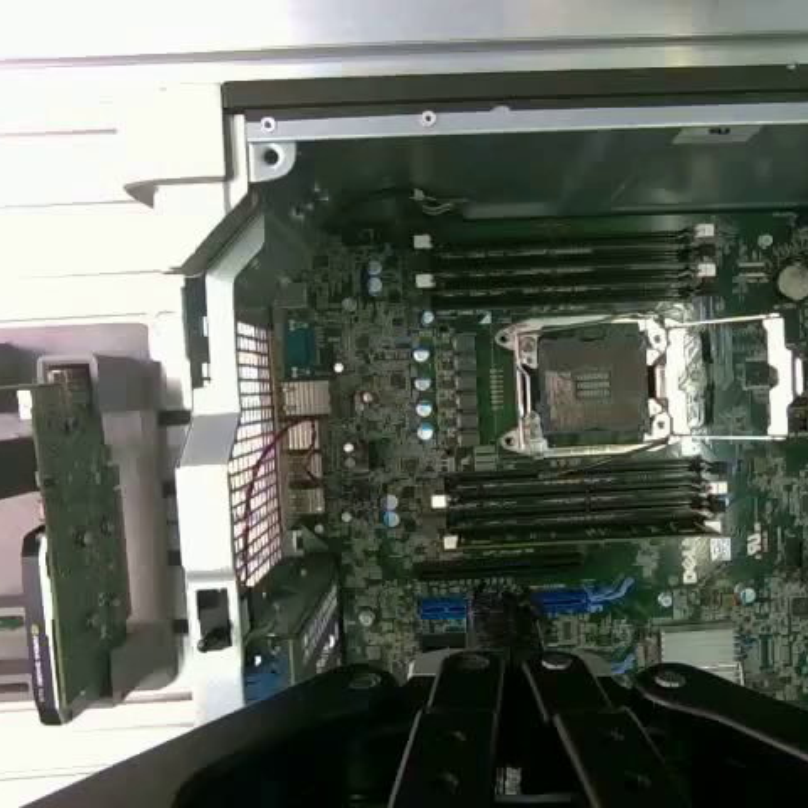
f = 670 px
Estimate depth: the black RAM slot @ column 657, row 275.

358 millimetres

